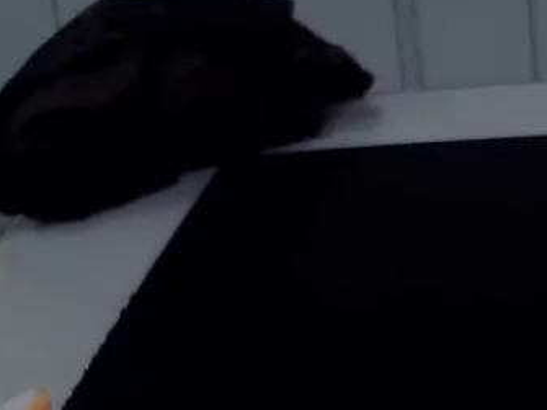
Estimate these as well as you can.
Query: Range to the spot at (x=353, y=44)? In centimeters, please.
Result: I'd estimate 346.4 centimeters.
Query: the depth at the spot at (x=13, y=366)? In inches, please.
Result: Maybe 23.7 inches.
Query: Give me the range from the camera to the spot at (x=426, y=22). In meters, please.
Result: The depth is 3.382 meters.
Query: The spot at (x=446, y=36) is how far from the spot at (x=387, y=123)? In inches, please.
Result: Around 98.9 inches, point to point.
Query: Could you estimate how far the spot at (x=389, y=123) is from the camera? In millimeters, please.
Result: About 1001 millimeters from the camera.
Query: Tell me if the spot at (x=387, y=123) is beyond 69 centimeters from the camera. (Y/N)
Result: Y
